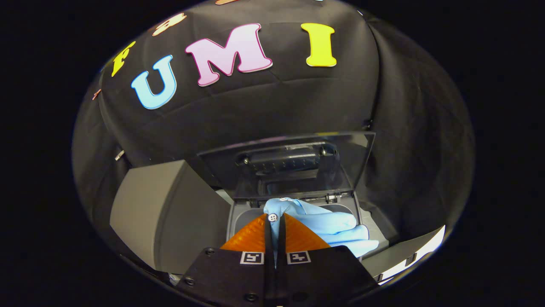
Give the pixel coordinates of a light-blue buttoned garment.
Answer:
(328,226)

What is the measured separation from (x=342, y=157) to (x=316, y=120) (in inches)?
20.05

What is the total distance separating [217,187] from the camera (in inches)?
43.95

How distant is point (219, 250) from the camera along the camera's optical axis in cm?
6.3

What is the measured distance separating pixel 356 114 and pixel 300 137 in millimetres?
652

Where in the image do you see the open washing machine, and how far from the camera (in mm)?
(374, 232), 704 mm

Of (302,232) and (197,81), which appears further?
(197,81)

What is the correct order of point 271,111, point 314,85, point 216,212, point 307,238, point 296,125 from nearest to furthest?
1. point 307,238
2. point 216,212
3. point 314,85
4. point 271,111
5. point 296,125

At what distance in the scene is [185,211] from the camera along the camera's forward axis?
0.726 feet

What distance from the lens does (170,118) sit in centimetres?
58.6

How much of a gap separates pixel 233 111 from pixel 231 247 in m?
0.680

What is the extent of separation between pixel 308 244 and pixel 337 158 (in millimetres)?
217

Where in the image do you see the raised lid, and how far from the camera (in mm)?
(289, 166), 274 mm

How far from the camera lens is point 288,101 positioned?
2.022 ft

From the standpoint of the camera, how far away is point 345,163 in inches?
10.55

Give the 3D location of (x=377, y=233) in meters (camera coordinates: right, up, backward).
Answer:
(0.775, -0.643, -0.689)

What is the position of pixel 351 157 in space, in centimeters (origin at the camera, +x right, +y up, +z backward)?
(15.7, 0.3, -25.8)

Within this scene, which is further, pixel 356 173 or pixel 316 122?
pixel 316 122

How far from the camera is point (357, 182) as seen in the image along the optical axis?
12.59 inches

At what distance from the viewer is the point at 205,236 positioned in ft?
0.821
